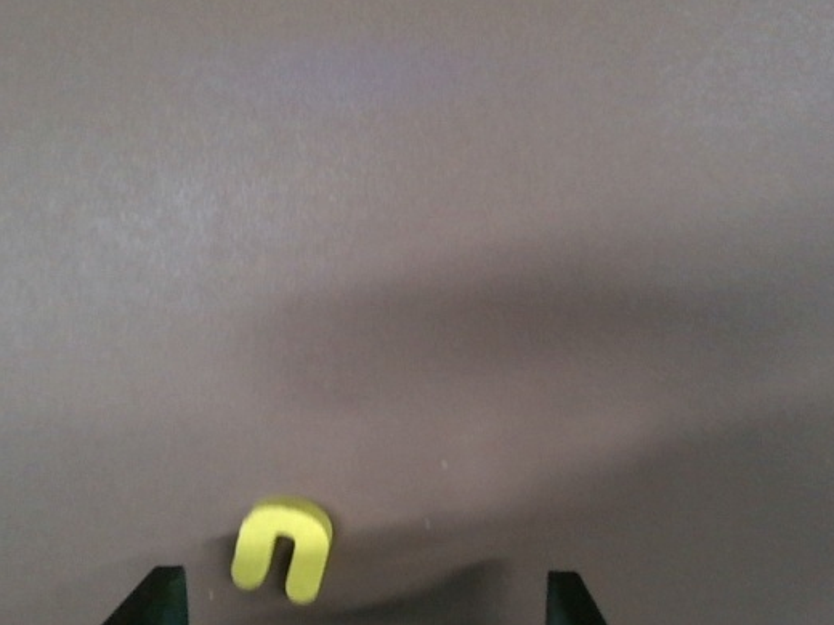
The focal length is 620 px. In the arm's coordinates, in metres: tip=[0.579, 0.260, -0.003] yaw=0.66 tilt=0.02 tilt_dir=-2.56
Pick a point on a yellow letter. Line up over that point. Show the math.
Yellow letter: pixel (297, 518)
Spot straight below the gripper: (373, 579)
Gap right in the image ≈ -0.018 m
Gap up in the image ≈ 0.021 m
Image right, in the arm's axes = (cos(yaw), sin(yaw)) = (cos(0.66), sin(0.66)) = (0.790, 0.613)
Image up, in the arm's axes = (-sin(yaw), cos(yaw)) = (-0.613, 0.790)
Move = gap right * image right + gap up * image up = -0.018 * (0.790, 0.613) + 0.021 * (-0.613, 0.790) = (-0.027, 0.006) m
New position = tip + move = (0.579, 0.260) + (-0.027, 0.006) = (0.552, 0.266) m
Distance to move = sqrt((-0.027)^2 + 0.006^2) = 0.028 m
Lined up to begin with (within 0.02 m)? 0.028 >= 0.02, so no
